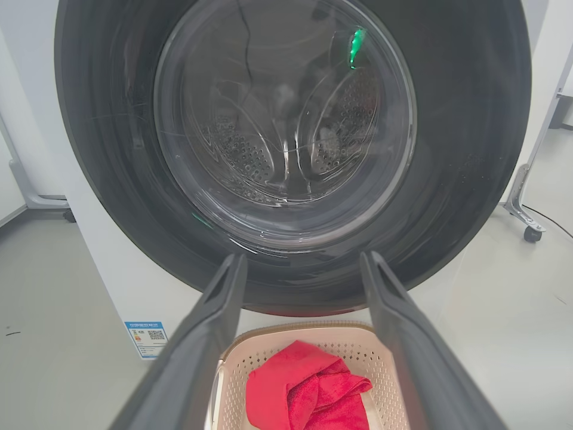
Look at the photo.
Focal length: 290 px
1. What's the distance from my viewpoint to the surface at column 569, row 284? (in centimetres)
around 75 cm
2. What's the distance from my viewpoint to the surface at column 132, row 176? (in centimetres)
around 35 cm
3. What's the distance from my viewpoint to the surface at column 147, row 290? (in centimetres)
around 46 cm
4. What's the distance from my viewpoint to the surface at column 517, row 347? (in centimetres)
around 58 cm
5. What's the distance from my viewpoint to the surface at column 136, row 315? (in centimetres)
around 48 cm
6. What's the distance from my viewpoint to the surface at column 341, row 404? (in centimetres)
around 42 cm
